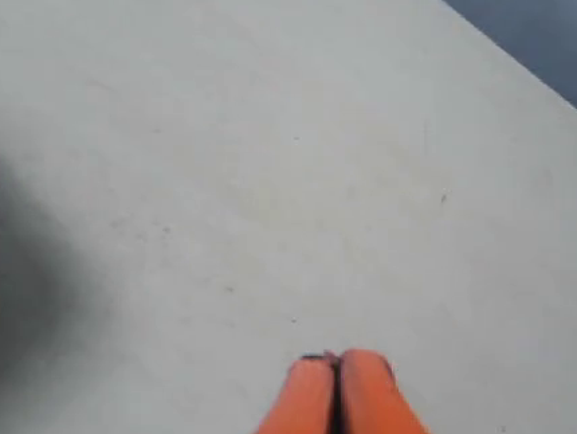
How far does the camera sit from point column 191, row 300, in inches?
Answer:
About 17.7 in from the camera.
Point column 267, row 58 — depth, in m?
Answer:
I'd say 0.532 m.
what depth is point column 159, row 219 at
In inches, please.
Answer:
Roughly 18.1 in.
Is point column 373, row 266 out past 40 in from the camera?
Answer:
No.
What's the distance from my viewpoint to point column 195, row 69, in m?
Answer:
Approximately 0.506 m.
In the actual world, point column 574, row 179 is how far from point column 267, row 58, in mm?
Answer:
Looks like 311 mm.
